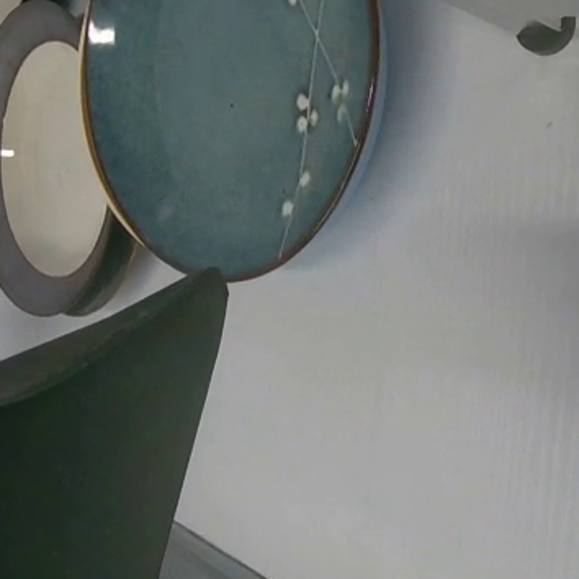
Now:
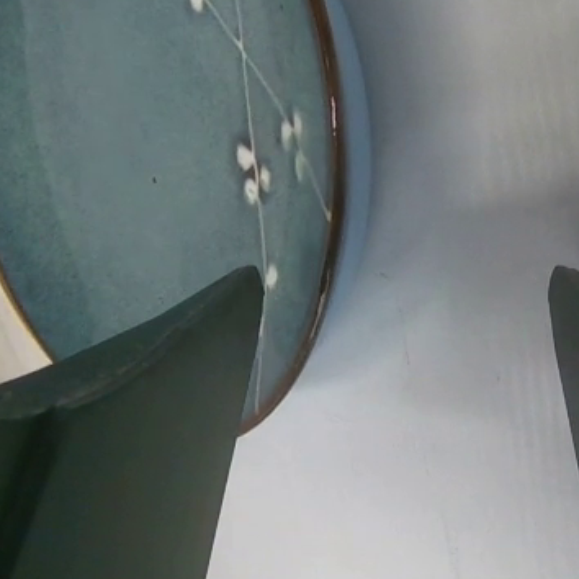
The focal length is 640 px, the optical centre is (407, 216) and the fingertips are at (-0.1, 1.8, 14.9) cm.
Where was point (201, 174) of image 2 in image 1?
[268, 107]
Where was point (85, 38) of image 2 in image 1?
[202, 0]
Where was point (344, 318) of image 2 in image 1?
[340, 219]
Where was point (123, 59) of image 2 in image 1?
[228, 21]
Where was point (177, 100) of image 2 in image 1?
[262, 56]
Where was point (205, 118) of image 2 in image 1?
[280, 72]
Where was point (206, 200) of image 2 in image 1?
[268, 125]
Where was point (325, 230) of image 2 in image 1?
[352, 153]
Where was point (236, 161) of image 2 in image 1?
[295, 103]
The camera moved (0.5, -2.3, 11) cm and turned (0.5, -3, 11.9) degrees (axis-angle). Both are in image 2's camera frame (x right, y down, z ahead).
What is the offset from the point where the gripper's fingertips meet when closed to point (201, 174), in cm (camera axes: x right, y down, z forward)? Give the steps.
Same point in image 1: (268, 107)
Lens distortion: small
Without the rotation = (268, 107) rotated by (-0.5, 3, -11.9) degrees = (284, 141)
Parallax in x = 284 − 201 = 83 px
Pixels from centre = 284 − 407 = -123 px
Depth = (focal length × move right − pixels from centre × move ahead) / parallax = (640 × 0.5 − (-123) × 11) / 83 = (320 − (-1353)) / 83 = 1673 / 83 = 20.2 cm
Right of the camera = (x − centre x) × depth / focal length = (201 − 407) × 20.2 / 640 = -6.5 cm
Down from the camera = (y − centre y) × depth / focal length = (174 − 216) × 20.2 / 640 = -1.3 cm
Offset = (right, down, depth) − fingertips = (-6.5, -1.3, 20.2) − (-0.1, 1.8, 14.9) = (-6.4, -3.1, 5.3) cm
Between the fingers? no
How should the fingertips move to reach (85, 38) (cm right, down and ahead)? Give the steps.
Same point in image 1: (202, 0)
Lens distortion: small
Without the rotation = (202, 0) rotated by (-0.5, 3, -11.9) degrees = (200, 52)
Parallax in x = 200 − 85 = 115 px
Pixels from centre = 200 − 407 = -207 px
Depth = (focal length × move right − pixels from centre × move ahead) / parallax = (640 × 0.5 − (-207) × 11) / 115 = (320 − (-2277)) / 115 = 2597 / 115 = 22.6 cm
Right of the camera = (x − centre x) × depth / focal length = (85 − 407) × 22.6 / 640 = -11.4 cm
Down from the camera = (y − centre y) × depth / focal length = (38 − 216) × 22.6 / 640 = -6.3 cm
Offset = (right, down, depth) − fingertips = (-11.4, -6.3, 22.6) − (-0.1, 1.8, 14.9) = (-11.3, -8.1, 7.7) cm
Between the fingers? no
